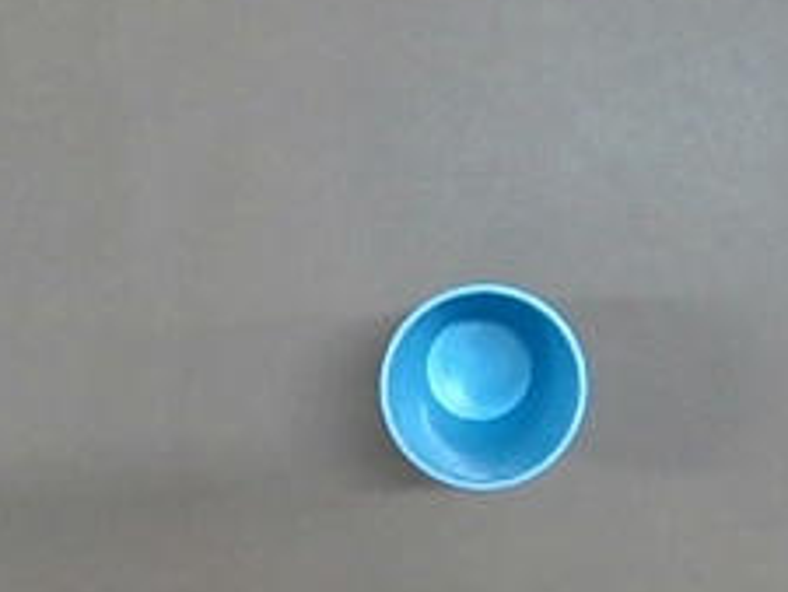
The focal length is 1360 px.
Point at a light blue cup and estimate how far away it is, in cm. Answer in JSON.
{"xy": [481, 373], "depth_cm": 61.4}
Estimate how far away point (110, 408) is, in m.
0.630
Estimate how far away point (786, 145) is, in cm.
60.2
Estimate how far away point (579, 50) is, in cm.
59.8
